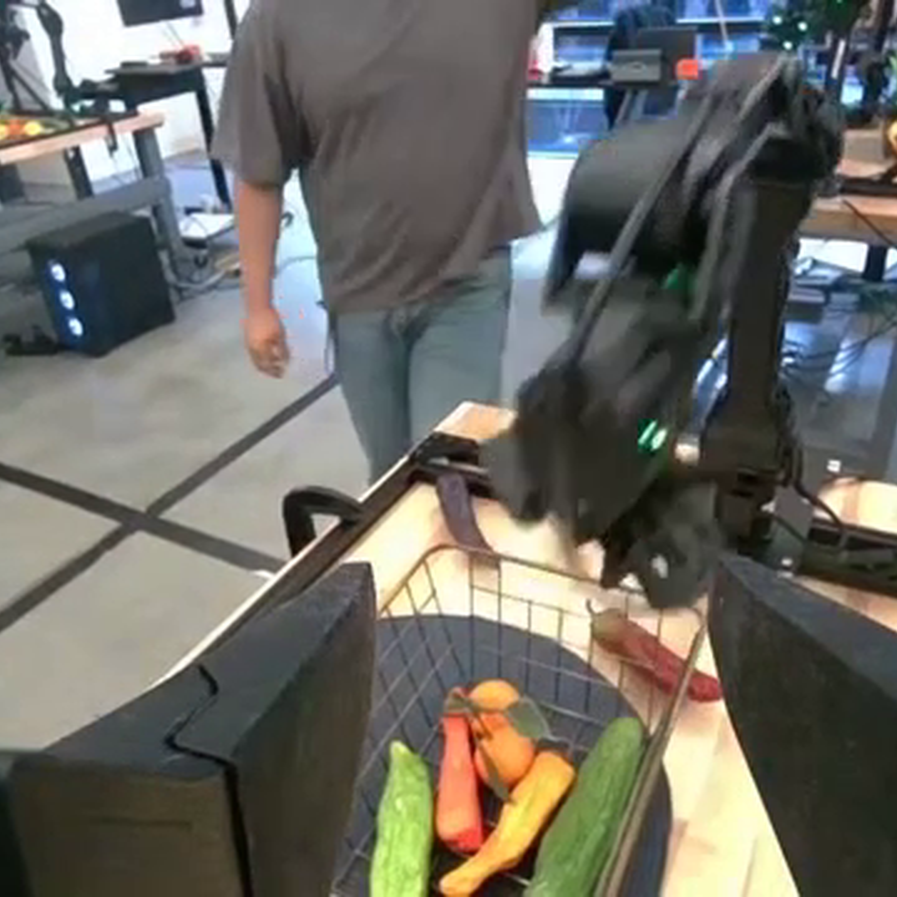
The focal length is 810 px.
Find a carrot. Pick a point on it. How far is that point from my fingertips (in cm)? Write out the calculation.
Where the fingertips would meet: at (541, 598), depth ~ 11.0 cm
Carrot: at (462, 830), depth ~ 53.6 cm
Ahead = object depth - fingertip depth = 53.6 - 11.0 = 42.6 cm
Right of the fingertips ~ -1.3 cm
Down from the fingertips ~ 23.0 cm
Total distance = sqrt(ahead**2 + right**2 + down**2) = sqrt(42.6**2 + (-1.3)**2 + 23.0**2) = 48.4 cm
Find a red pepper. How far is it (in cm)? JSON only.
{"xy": [621, 636], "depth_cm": 68.0}
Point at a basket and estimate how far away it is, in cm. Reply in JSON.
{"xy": [489, 611], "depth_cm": 75.7}
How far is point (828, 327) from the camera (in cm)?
313.2
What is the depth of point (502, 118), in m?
1.226
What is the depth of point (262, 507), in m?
2.418
